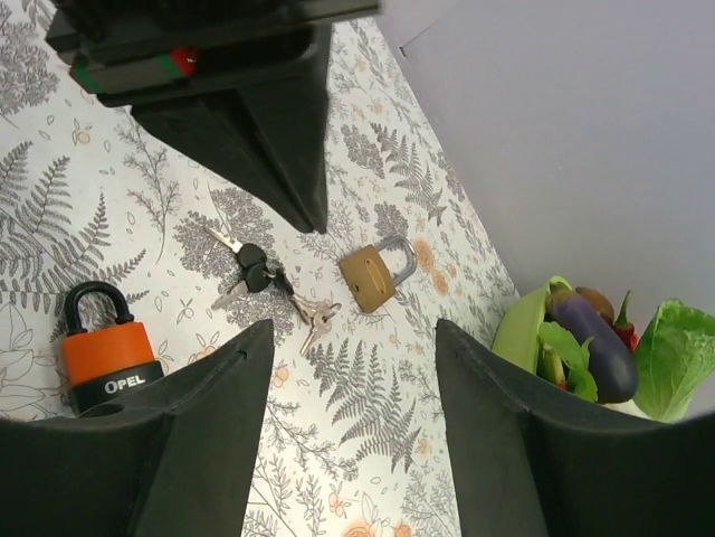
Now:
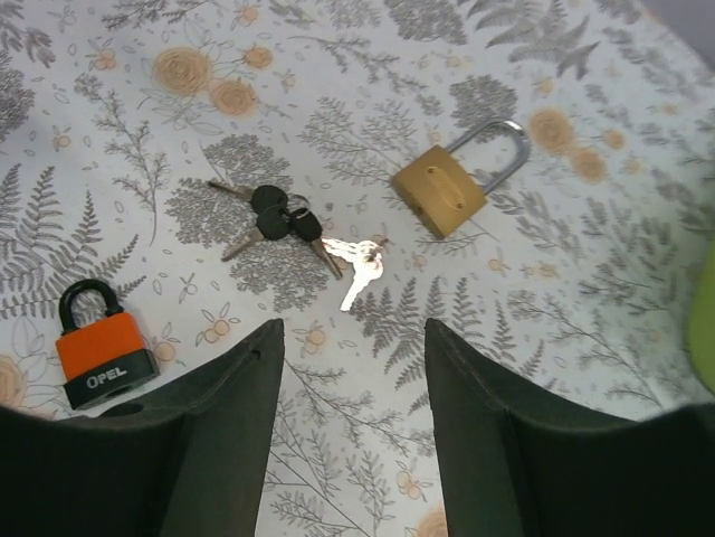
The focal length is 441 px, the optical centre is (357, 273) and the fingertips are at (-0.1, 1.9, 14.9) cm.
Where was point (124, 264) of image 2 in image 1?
[129, 275]
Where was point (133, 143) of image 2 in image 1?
[151, 164]
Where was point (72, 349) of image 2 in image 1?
[88, 350]
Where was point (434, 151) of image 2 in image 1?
[369, 248]
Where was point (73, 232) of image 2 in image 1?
[81, 229]
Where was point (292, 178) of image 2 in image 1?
[274, 238]
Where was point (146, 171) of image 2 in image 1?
[160, 194]
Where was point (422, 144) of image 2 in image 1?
[357, 240]
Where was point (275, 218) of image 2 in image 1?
[257, 272]
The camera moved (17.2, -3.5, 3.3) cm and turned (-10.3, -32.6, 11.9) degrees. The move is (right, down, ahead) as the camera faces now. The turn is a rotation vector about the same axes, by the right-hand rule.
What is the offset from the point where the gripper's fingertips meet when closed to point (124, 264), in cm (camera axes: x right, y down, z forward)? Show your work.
Same point in image 1: (129, 275)
Lens distortion: small
With the camera's turn undone = (129, 275) rotated by (10.3, 32.6, -11.9) degrees = (393, 215)
Parallax in x = 393 - 124 = 269 px
Pixels from centre = 393 - 357 = 36 px
Depth = (focal length * move right - pixels from centre * move ahead) / parallax = (441 * 17.2 - 36 * 3.3) / 269 = (7585.2 - 118.8) / 269 = 7466.4 / 269 = 27.8 cm
Right of the camera ≈ -14.9 cm
Down from the camera ≈ -0.6 cm
Offset = (right, down, depth) - fingertips = (-14.9, -0.6, 27.8) - (-0.1, 1.9, 14.9) = (-14.8, -2.5, 12.9) cm
Would the fingertips close on that exact spot? no
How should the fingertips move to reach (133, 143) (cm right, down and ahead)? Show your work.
Same point in image 1: (151, 164)
Lens distortion: small
With the camera's turn undone = (151, 164) rotated by (10.3, 32.6, -11.9) degrees = (386, 108)
Parallax in x = 386 - 133 = 253 px
Pixels from centre = 386 - 357 = 29 px
Depth = (focal length * move right - pixels from centre * move ahead) / parallax = (441 * 17.2 - 29 * 3.3) / 253 = (7585.2 - 95.7) / 253 = 7489.5 / 253 = 29.6 cm
Right of the camera ≈ -15.3 cm
Down from the camera ≈ -8.8 cm
Offset = (right, down, depth) - fingertips = (-15.3, -8.8, 29.6) - (-0.1, 1.9, 14.9) = (-15.2, -10.7, 14.7) cm
Would the fingertips close on that exact spot? no
